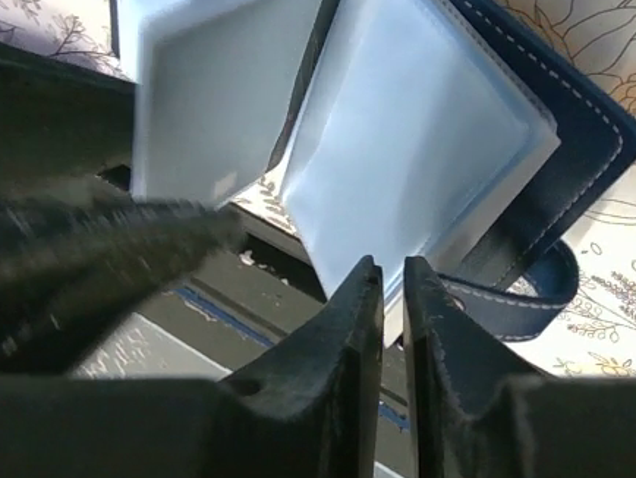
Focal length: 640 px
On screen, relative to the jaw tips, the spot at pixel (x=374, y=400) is lower.
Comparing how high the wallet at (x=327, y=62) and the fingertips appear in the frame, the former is higher.
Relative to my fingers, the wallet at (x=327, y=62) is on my left.
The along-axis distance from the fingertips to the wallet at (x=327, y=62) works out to 5.3 cm.
